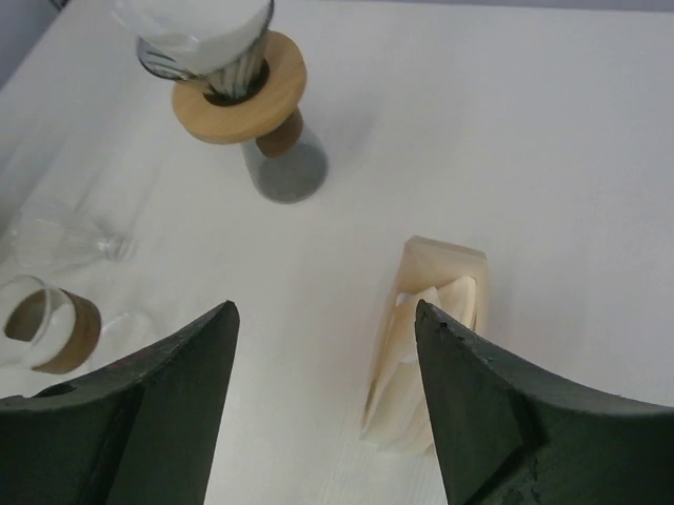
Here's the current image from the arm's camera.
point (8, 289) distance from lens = 32.6 centimeters
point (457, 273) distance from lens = 28.3 centimeters
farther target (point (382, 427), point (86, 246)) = point (86, 246)
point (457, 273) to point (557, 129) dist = 24.9 centimeters
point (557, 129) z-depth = 42.6 centimeters
